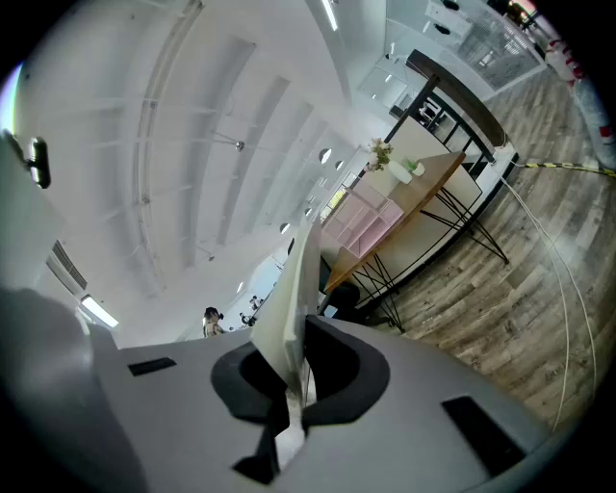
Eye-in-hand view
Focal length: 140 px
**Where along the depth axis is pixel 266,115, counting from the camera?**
~257.6 cm

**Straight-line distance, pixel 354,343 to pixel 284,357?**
~4.1 cm

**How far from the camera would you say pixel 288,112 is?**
~294.9 cm

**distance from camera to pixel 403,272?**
~123.1 cm

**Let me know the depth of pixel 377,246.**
~64.0 cm

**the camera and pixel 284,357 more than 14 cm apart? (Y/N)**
N

